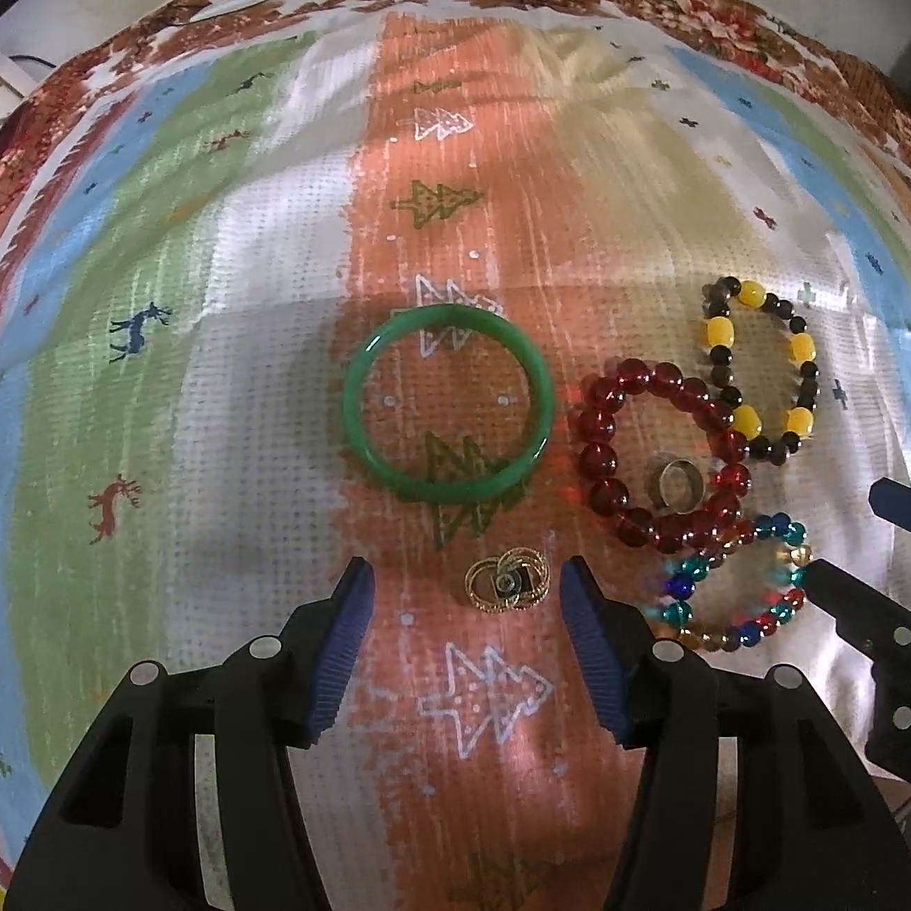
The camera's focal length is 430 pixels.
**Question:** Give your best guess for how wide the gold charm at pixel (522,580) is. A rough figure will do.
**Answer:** 2 centimetres

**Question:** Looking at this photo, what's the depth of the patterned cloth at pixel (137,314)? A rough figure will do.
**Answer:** 15 centimetres

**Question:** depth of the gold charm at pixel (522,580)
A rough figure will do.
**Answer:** 13 centimetres

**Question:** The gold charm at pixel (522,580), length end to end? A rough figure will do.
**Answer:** 3 centimetres

